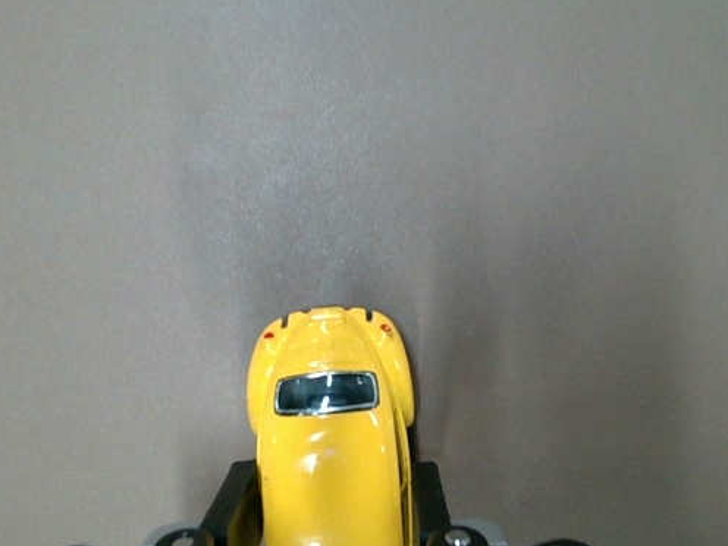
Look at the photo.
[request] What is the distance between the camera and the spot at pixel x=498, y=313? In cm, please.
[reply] 16.8
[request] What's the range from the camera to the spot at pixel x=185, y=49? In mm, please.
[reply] 176
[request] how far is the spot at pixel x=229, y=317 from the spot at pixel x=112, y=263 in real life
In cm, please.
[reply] 4.0
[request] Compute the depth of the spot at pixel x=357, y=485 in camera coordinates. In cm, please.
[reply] 14.3
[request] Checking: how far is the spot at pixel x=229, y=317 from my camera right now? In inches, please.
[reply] 6.8
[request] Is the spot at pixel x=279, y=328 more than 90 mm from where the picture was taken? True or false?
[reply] true
